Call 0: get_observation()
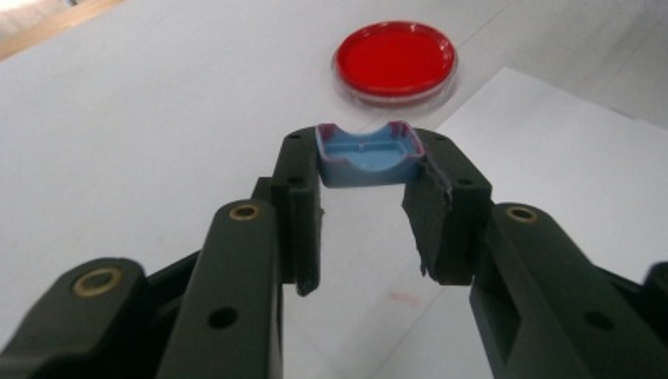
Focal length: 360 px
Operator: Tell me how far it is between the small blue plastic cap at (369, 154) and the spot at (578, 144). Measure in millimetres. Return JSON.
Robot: {"estimate_mm": 167}
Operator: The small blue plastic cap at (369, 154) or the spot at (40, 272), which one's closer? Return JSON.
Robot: {"estimate": "small blue plastic cap at (369, 154)"}
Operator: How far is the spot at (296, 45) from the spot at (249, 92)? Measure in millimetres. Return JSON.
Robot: {"estimate_mm": 58}
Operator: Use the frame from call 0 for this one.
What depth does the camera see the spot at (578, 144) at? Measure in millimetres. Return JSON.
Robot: {"estimate_mm": 193}
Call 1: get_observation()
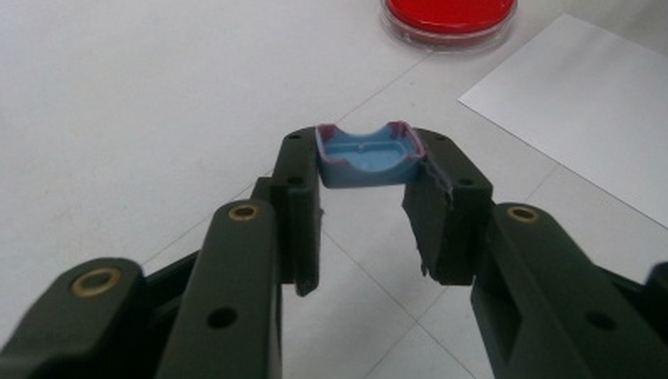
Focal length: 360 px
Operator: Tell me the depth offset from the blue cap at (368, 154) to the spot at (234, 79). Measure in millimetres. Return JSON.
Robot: {"estimate_mm": 125}
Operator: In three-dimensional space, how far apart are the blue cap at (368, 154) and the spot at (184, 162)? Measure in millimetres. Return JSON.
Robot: {"estimate_mm": 124}
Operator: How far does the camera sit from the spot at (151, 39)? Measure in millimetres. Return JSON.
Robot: {"estimate_mm": 236}
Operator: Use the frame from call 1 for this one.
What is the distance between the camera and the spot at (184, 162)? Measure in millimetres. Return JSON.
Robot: {"estimate_mm": 178}
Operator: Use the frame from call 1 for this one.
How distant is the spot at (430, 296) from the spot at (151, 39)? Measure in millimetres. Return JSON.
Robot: {"estimate_mm": 230}
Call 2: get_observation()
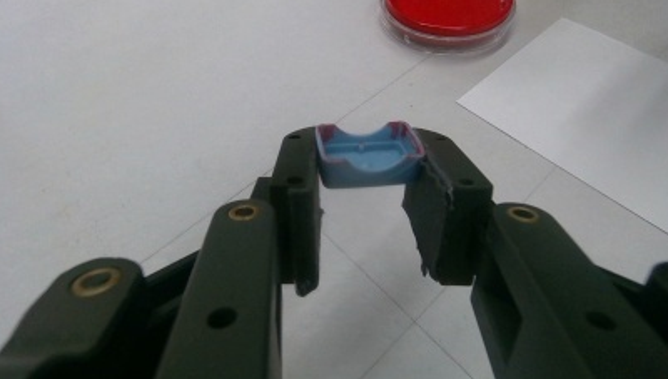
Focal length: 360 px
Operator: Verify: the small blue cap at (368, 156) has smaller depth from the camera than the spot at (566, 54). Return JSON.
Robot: {"estimate": true}
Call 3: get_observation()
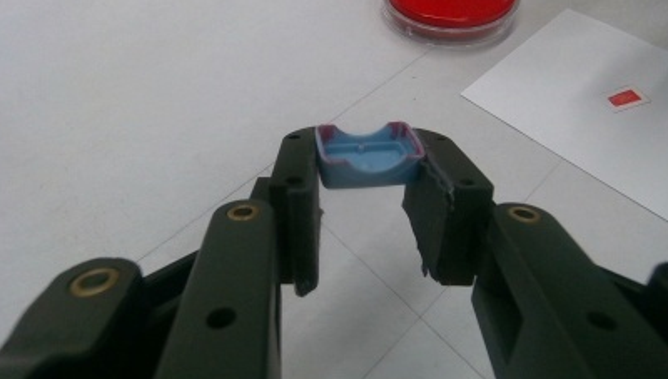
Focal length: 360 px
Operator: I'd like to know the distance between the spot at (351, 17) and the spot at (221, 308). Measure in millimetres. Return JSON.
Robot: {"estimate_mm": 219}
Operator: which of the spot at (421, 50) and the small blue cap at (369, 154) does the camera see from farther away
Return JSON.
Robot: {"estimate": "spot at (421, 50)"}
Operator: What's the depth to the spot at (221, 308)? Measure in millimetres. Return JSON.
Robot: {"estimate_mm": 49}
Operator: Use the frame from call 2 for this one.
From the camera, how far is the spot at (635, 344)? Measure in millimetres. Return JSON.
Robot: {"estimate_mm": 44}
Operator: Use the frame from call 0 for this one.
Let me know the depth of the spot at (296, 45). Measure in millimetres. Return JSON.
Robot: {"estimate_mm": 276}
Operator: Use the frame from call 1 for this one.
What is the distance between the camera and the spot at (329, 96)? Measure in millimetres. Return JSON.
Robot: {"estimate_mm": 197}
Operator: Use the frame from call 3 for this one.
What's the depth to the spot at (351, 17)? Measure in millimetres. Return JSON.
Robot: {"estimate_mm": 228}
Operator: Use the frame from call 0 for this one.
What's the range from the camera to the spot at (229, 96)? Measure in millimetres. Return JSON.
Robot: {"estimate_mm": 251}
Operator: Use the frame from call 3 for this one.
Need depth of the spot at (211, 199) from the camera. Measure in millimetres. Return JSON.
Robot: {"estimate_mm": 161}
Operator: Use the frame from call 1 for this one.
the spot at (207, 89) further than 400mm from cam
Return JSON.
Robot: {"estimate": false}
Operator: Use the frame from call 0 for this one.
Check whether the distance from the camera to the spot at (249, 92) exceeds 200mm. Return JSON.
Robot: {"estimate": true}
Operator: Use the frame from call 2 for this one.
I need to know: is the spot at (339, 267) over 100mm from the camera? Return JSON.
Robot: {"estimate": true}
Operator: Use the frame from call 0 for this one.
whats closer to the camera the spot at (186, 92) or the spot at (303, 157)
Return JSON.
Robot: {"estimate": "spot at (303, 157)"}
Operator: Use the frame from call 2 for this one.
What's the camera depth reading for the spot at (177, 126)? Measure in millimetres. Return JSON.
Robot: {"estimate_mm": 192}
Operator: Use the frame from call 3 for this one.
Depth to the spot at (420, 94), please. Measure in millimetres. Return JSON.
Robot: {"estimate_mm": 188}
